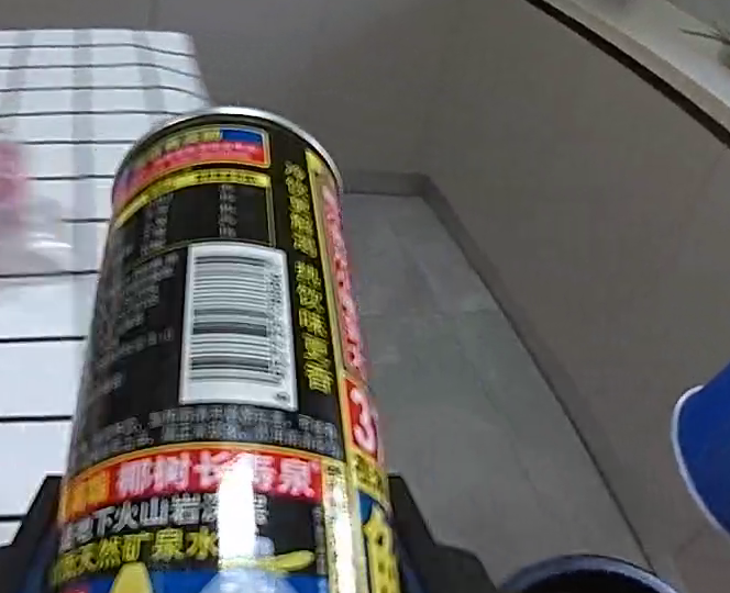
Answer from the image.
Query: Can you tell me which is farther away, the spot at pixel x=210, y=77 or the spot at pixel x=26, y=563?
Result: The spot at pixel x=210, y=77.
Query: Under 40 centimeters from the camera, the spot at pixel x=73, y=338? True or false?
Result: True.
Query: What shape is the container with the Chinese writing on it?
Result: A cylinder
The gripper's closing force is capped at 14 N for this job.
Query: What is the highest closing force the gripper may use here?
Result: The gripper may close with at most 14 N of force.
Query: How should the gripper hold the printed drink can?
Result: Grip it firmly around the middle and keep it upright, without squeezing hard enough to dent it.
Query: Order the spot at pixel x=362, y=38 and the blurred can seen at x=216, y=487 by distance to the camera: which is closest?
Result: The blurred can seen at x=216, y=487.
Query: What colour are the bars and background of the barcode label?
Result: Black and white
